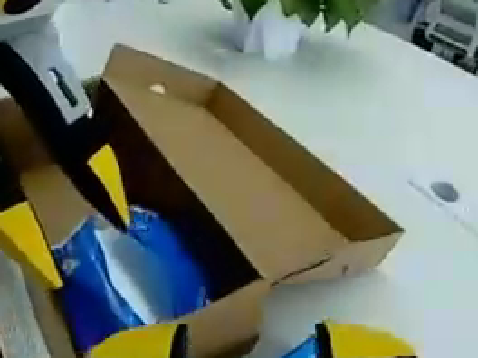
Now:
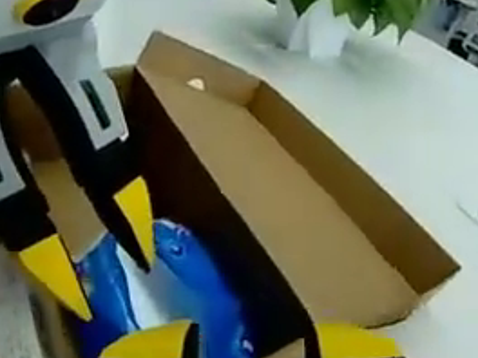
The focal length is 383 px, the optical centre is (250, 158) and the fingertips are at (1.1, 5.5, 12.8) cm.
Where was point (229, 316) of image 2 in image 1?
[193, 279]
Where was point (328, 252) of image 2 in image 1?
[276, 221]
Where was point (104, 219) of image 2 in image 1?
[78, 185]
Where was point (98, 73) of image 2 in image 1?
[63, 63]
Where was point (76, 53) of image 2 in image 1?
[43, 46]
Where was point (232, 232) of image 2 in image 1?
[191, 209]
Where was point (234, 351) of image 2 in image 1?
[198, 307]
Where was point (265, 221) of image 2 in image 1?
[222, 204]
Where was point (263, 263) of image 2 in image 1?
[216, 230]
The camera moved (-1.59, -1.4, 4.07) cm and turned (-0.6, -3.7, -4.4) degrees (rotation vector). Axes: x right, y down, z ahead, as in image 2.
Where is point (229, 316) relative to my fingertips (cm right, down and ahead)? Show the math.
Same point in image 1: (193, 279)
Lens distortion: too large to triangulate
Depth ≈ 19.4 cm
Right of the camera ≈ -1.1 cm
Down from the camera ≈ 8.6 cm
From the fingertips = (right, down, depth) − fingertips = (-1.1, 8.6, 19.4) − (1.1, 5.5, 12.8) = (-2.2, 3.1, 6.6) cm
Between the fingers? no
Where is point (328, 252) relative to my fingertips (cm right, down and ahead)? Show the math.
Same point in image 1: (276, 221)
Lens distortion: small
Without the rotation = (276, 221) rotated by (0.6, 3.7, 4.4) degrees = (296, 220)
Parallax in x = 296 − 328 = -32 px
Pixels from centre = 296 − 250 = 46 px
Depth = (focal length × move right − pixels from centre × move ahead) ÷ parallax = (383 × (-1.59) − 46 × 4.07) ÷ (-32) = (-608.97 − 187.22) ÷ (-32) = -796.19 ÷ (-32) = 24.9 cm
Right of the camera ≈ 5.3 cm
Down from the camera ≈ 6.4 cm
From the fingertips = (right, down, depth) − fingertips = (5.3, 6.4, 24.9) − (1.1, 5.5, 12.8) = (4.2, 0.9, 12.1) cm
Between the fingers? no
